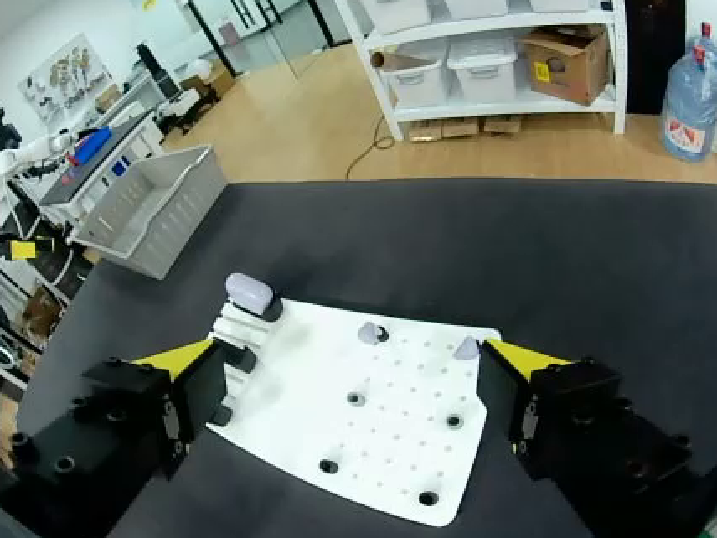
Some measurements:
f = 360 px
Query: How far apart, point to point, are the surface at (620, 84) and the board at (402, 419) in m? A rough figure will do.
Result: 1.57 m
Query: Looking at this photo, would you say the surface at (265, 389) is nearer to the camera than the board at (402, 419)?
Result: no
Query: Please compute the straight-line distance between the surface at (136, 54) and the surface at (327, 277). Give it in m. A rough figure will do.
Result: 4.89 m
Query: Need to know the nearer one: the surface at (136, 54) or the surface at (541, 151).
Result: the surface at (541, 151)
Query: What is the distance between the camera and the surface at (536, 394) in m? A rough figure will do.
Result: 0.07 m
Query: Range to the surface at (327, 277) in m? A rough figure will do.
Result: 0.38 m
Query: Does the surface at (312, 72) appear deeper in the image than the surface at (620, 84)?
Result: yes
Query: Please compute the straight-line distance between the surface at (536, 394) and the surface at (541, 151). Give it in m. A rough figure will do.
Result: 1.57 m
